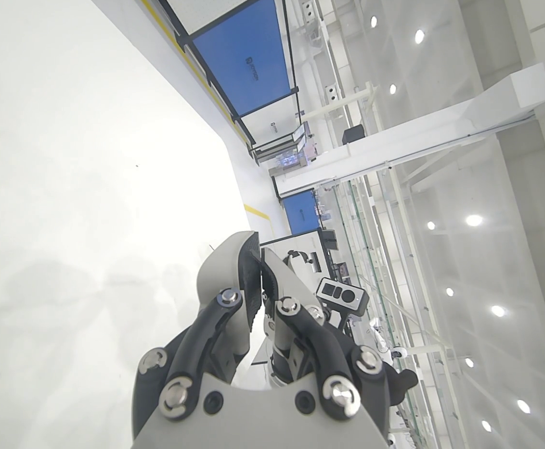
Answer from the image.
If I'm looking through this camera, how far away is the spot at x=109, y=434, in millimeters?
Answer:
147 mm.
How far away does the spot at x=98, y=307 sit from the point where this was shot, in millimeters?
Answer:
180 mm.
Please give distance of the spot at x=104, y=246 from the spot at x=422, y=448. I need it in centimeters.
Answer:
608.9 cm.
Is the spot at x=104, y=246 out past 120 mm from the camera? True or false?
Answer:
True.
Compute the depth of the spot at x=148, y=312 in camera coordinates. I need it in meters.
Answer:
0.232 m.
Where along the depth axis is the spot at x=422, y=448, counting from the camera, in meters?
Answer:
3.619 m.
